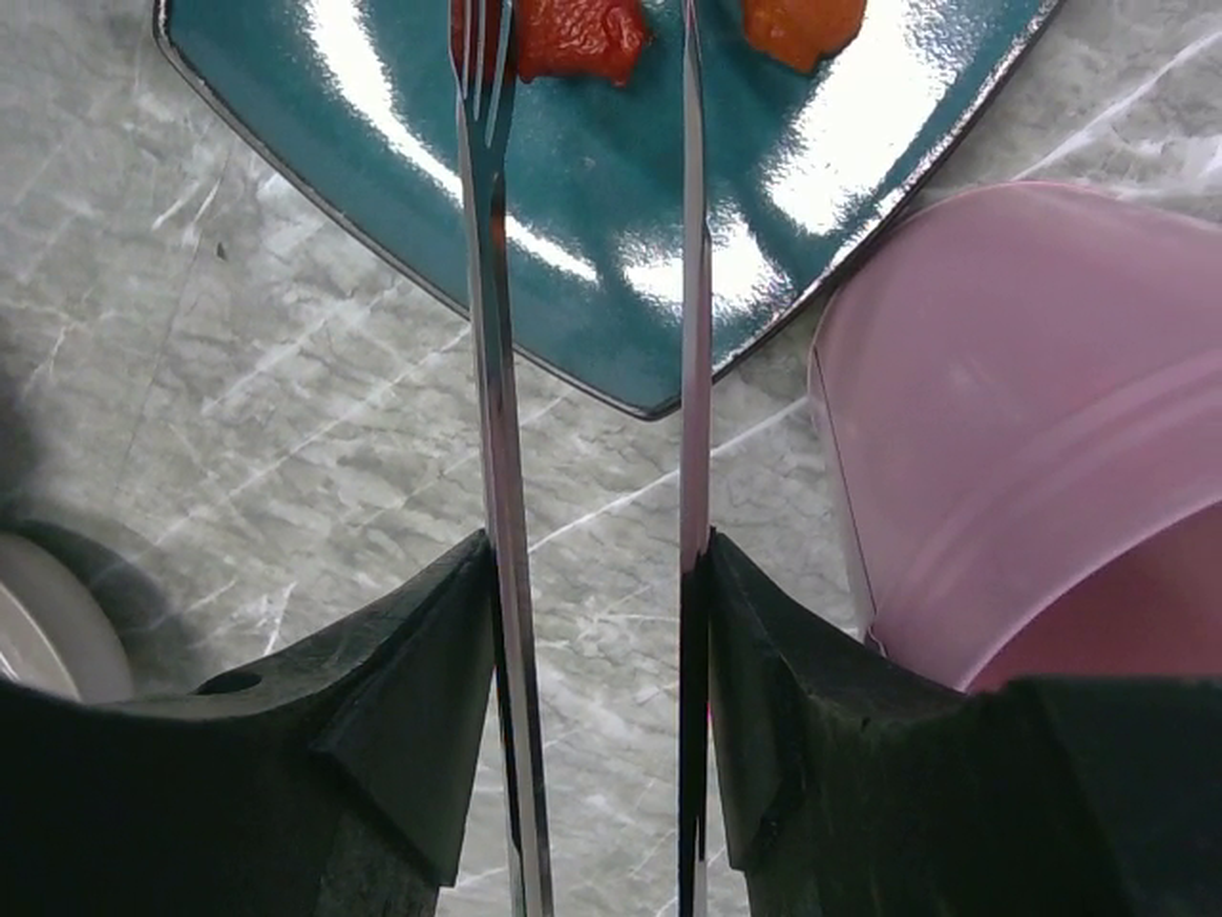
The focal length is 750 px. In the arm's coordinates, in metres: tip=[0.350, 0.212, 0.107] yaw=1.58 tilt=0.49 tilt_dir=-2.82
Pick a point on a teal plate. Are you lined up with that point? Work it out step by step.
Teal plate: pixel (337, 86)
Spot straight below the gripper: (649, 421)
Gap right in the picture ≈ -0.082 m
Gap up in the picture ≈ 0.087 m
Picture right, in the arm's axes = (cos(yaw), sin(yaw)) = (cos(1.58), sin(1.58)) = (-0.009, 1.000)
Picture up, in the arm's axes = (-sin(yaw), cos(yaw)) = (-1.000, -0.009)
Move = gap right * picture right + gap up * picture up = -0.082 * (-0.009, 1.000) + 0.087 * (-1.000, -0.009) = (-0.086, -0.083) m
Target = tip + move = (0.350, 0.212) + (-0.086, -0.083) = (0.264, 0.129) m
Distance to move = sqrt((-0.086)^2 + (-0.083)^2) = 0.120 m
Lined up (within 0.02 m)? 0.120 >= 0.02, so no
